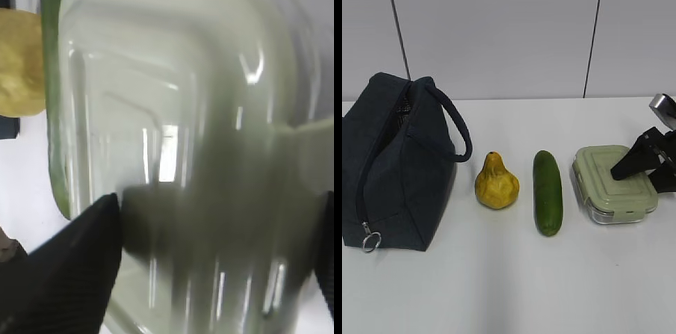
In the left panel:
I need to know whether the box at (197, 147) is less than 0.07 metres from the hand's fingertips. Yes
